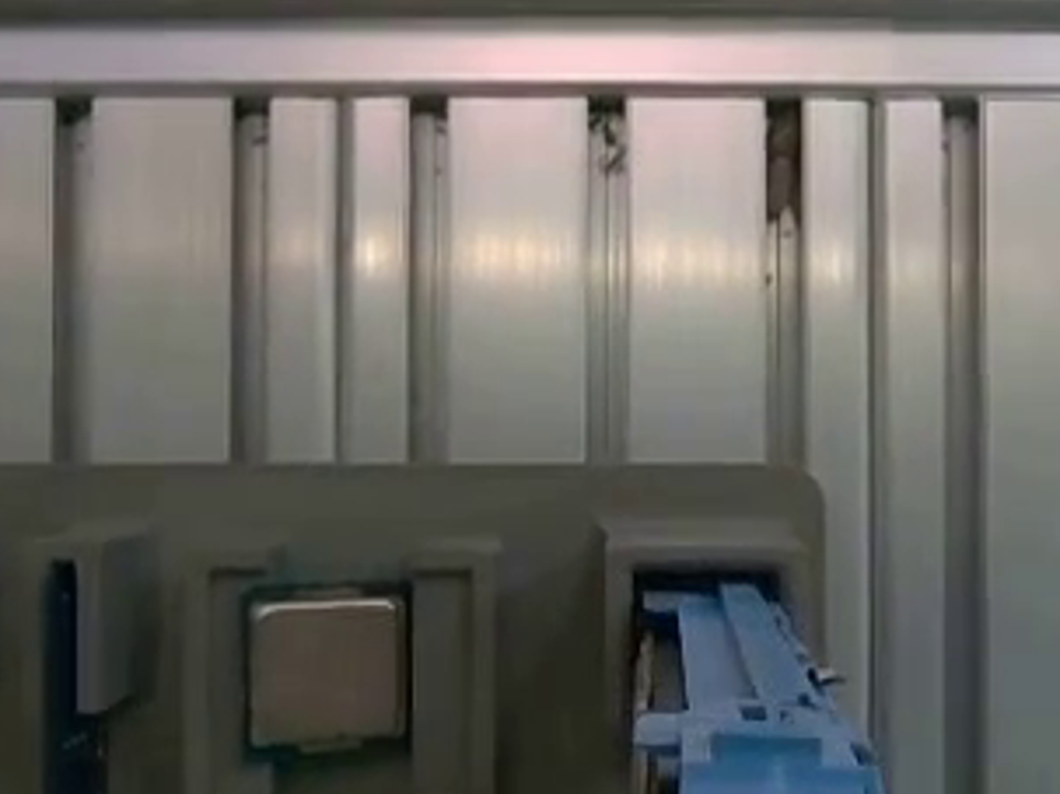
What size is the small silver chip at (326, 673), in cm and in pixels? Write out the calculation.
Real size: about 3.2 cm
Endpoints: (250, 673), (404, 673)
Size in the image = 404 - 250 = 154 px
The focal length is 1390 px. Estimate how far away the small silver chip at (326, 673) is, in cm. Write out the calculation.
Distance from the camera = focal length * real size / size in the image = 1390 * 3.2 / 154 = 28.9 cm
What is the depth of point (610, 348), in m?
0.314
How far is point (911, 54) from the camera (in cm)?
31.4
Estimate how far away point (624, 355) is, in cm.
31.3
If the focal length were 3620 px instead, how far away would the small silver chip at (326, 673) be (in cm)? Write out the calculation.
Distance from the camera = focal length * real size / size in the image = 3620 * 3.2 / 154 = 75.2 cm
